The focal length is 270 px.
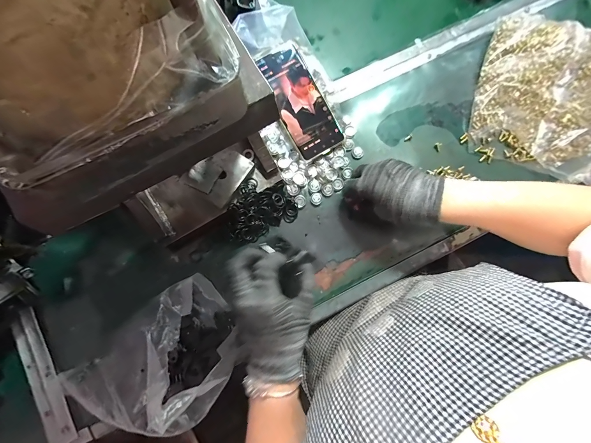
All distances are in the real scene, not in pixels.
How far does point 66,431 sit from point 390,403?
16.55 inches

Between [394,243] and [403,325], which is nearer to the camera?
[403,325]

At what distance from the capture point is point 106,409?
0.320 m

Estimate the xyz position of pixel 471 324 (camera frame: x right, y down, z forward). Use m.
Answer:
(0.140, 0.082, 0.212)

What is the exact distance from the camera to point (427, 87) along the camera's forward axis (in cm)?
43.8

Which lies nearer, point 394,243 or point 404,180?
point 404,180

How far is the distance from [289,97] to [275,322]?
12.37 inches

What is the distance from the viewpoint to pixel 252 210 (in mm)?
385

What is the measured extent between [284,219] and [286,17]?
0.957 feet

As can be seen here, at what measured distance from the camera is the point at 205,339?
36.6cm

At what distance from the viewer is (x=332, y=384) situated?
25.7 cm

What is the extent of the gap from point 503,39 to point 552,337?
1.579 ft

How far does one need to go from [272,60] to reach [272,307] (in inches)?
13.61

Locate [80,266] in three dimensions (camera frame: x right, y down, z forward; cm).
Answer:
(-37.0, 7.7, 45.9)

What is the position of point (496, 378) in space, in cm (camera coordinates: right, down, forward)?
(13.7, 10.7, 18.2)

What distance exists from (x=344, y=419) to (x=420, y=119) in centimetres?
42.3

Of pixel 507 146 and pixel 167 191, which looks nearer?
pixel 167 191

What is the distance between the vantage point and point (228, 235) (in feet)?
1.293

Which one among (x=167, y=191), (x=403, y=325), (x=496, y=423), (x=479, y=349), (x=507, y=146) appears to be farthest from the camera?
(x=507, y=146)

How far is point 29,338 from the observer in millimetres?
364

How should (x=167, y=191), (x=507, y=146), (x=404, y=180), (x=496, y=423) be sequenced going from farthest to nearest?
(x=507, y=146)
(x=167, y=191)
(x=404, y=180)
(x=496, y=423)

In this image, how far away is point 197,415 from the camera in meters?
0.346

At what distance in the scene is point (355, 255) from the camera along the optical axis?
40.0cm
